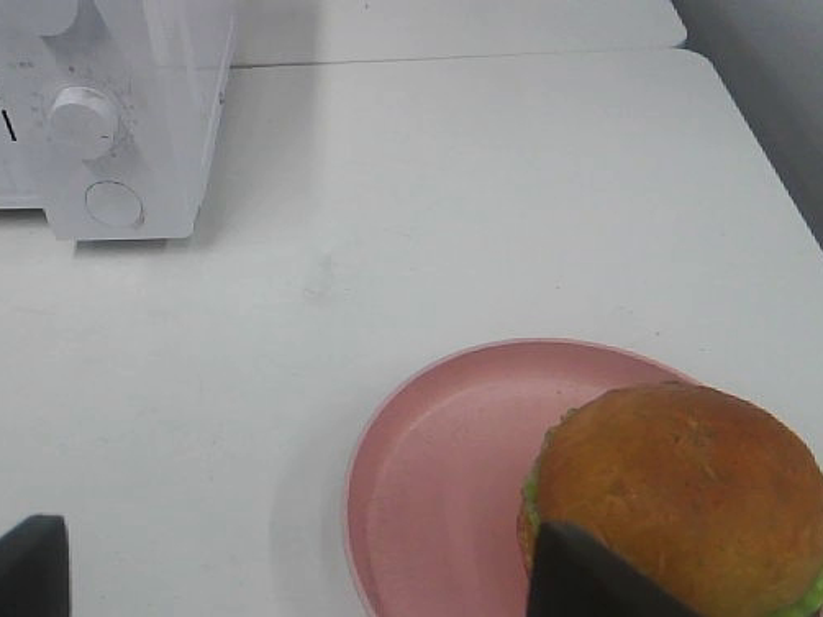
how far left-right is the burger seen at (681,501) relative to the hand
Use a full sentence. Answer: To be in line with the burger seen at (681,501), the fingertips should slide 128 millimetres to the right.
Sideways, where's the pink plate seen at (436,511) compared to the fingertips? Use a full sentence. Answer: In the left-right direction, the pink plate seen at (436,511) is displaced from the claw by 68 millimetres to the right.
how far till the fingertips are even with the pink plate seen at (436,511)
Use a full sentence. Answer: Counting only the direction the gripper points, the pink plate seen at (436,511) is ahead of the jaw tips by 240 millimetres.
